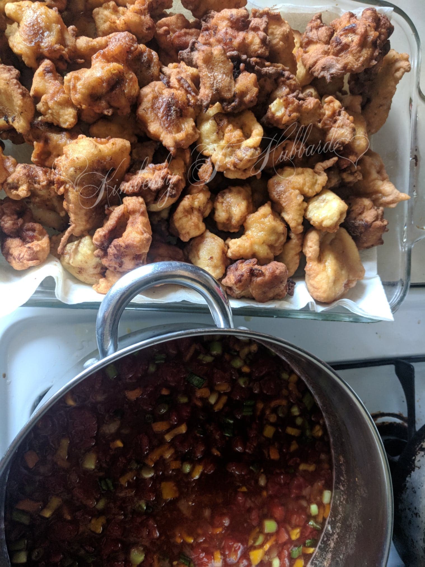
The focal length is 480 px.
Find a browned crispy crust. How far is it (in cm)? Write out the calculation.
Location: (345, 43)
Endpoints: (302, 58), (392, 28)
Apparent size = sqrt((392 - 302)^2 + (58 - 28)^2) = 95 px
True size: about 7.5 cm
Depth = focal length * true size / apparent size = 480 * 7.5 / 95 = 37.9 cm
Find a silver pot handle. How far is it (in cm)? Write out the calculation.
Location: (151, 280)
Endpoints: (98, 313), (217, 281)
Apparent size = sqrt((217 - 98)^2 + (313 - 281)^2) = 123 px
True size: about 7.5 cm
Depth = focal length * true size / apparent size = 480 * 7.5 / 123 = 29.3 cm
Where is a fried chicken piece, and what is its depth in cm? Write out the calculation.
Location: (89, 179)
Endpoints: (60, 251), (103, 139)
Apparent size = sqrt((103 - 60)^2 + (251 - 139)^2) = 120 px
True size: about 8.8 cm
Depth = focal length * true size / apparent size = 480 * 8.8 / 120 = 35.2 cm
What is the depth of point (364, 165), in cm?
40.7
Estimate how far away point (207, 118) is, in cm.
37.3
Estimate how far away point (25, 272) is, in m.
0.372
